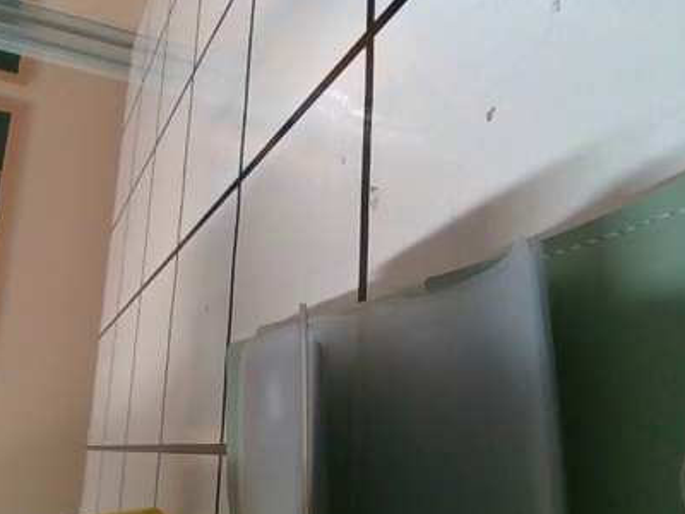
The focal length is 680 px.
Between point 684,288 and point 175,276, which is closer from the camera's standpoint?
point 684,288

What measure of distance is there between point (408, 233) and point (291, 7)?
0.126 metres

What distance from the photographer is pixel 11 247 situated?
25.74 inches

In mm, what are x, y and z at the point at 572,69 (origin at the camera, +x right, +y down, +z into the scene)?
(34, -27, 105)

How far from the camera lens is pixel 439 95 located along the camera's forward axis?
5.43 inches

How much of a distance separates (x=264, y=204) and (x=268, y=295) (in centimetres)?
3.3

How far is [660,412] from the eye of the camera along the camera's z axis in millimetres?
73

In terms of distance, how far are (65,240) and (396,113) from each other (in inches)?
23.55

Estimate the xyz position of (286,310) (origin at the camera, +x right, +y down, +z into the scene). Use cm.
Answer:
(-1.6, 1.5, 19.2)

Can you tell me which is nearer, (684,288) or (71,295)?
(684,288)

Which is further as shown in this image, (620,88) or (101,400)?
(101,400)

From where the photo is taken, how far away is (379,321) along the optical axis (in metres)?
0.133

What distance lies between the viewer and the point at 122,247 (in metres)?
0.537

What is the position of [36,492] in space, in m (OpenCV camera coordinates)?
(-0.287, 0.220, 0.597)

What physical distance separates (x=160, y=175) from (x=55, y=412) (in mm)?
327

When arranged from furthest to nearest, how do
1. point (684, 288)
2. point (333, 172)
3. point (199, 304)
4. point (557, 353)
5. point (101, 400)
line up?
point (101, 400) > point (199, 304) > point (333, 172) > point (557, 353) > point (684, 288)

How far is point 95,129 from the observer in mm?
719

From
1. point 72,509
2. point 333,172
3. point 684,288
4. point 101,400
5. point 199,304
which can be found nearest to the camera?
point 684,288

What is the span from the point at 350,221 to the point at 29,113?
2.110 ft

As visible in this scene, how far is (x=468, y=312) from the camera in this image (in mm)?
108

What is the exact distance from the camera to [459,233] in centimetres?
12.3

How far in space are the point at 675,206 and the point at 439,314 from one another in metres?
0.046

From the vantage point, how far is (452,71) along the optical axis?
0.443ft
